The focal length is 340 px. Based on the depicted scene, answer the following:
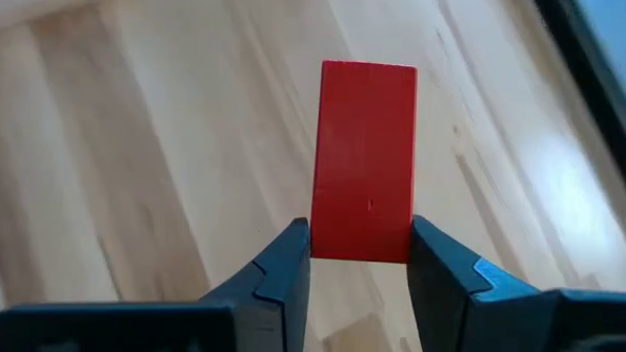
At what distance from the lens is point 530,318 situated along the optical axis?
0.046m

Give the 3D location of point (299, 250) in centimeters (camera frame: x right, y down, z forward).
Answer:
(-0.3, 1.8, 8.2)

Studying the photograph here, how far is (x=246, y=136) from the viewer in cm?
20.9

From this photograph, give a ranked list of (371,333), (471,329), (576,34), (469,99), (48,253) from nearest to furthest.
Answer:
(471,329) < (48,253) < (371,333) < (469,99) < (576,34)

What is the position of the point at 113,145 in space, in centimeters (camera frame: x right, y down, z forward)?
(-11.0, -1.7, 19.1)

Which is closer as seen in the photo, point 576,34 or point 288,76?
point 288,76

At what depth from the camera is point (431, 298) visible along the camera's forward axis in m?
0.077

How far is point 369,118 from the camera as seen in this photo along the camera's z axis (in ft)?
0.346

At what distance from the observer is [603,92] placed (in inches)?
10.98

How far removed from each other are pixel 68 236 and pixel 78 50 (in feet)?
0.344

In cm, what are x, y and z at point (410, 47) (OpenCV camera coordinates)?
(7.3, -9.6, 25.2)

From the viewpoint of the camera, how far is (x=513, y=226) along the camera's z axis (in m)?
0.242

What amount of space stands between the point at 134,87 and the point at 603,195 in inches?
13.92

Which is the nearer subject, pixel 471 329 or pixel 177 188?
pixel 471 329

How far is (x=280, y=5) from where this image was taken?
233mm

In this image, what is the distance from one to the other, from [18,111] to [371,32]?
0.722ft

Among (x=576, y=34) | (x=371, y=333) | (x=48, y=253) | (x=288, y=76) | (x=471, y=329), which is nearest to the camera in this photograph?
(x=471, y=329)

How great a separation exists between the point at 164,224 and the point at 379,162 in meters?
0.136

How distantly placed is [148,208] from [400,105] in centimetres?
14.9

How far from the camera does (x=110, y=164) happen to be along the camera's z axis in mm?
188

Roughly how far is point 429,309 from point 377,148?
4.8 cm

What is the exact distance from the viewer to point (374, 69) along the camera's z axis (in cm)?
10.7

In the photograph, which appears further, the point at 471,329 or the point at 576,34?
the point at 576,34
